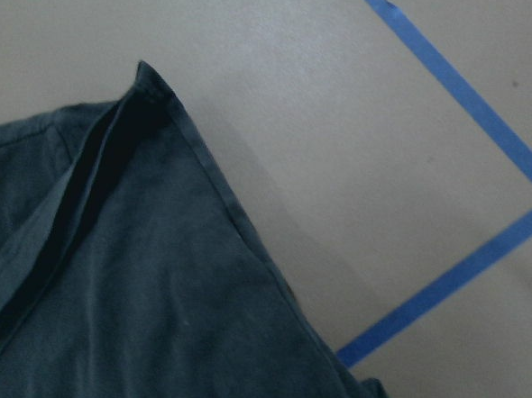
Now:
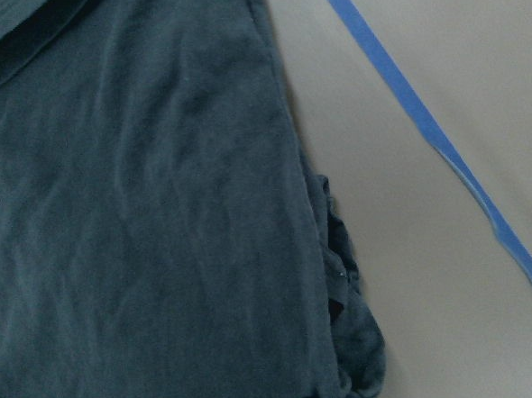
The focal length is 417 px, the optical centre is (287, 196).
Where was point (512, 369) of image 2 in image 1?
out of view
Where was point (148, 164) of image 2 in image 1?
out of view
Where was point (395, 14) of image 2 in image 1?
out of view
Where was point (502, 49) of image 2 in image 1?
out of view
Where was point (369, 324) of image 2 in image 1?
out of view
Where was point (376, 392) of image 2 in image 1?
out of view
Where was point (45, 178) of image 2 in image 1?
out of view
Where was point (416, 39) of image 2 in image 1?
out of view
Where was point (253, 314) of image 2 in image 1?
out of view
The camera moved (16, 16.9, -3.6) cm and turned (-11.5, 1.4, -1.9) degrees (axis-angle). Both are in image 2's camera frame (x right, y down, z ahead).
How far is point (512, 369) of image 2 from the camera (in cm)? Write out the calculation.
Match in image 1: out of view, so can't triangulate
Depth ~ 21.9 cm
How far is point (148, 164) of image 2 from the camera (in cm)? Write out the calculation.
Match in image 1: out of view, so can't triangulate
Depth ~ 24.3 cm
